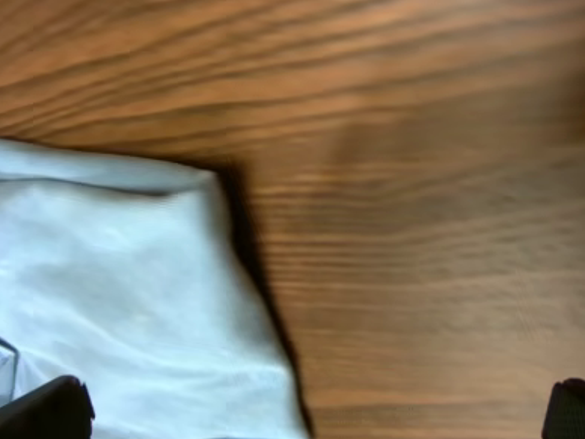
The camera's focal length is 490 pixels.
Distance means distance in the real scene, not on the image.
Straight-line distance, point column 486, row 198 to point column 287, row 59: 73 millimetres.
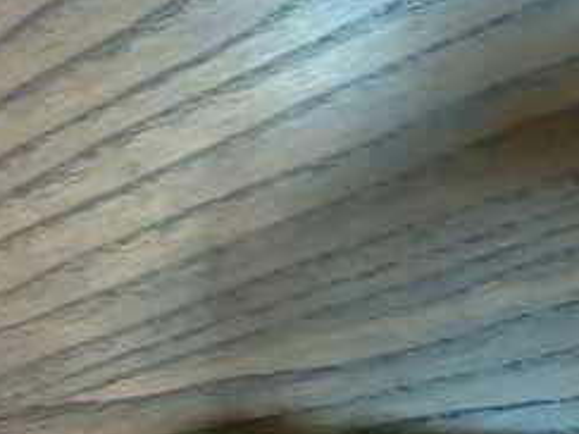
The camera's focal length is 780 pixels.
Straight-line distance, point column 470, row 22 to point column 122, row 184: 71 millimetres.
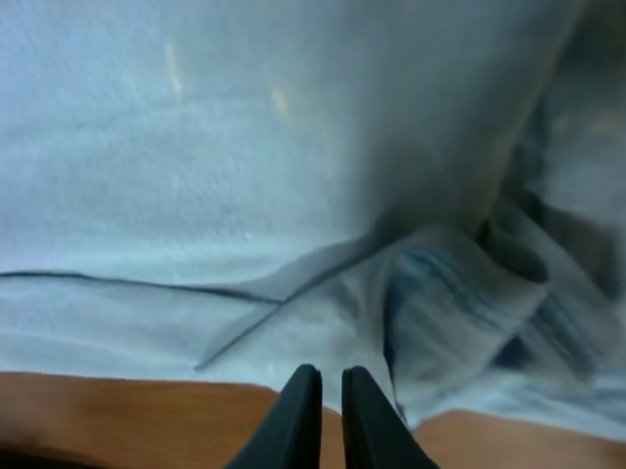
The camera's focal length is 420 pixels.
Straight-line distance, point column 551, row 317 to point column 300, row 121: 78 millimetres.
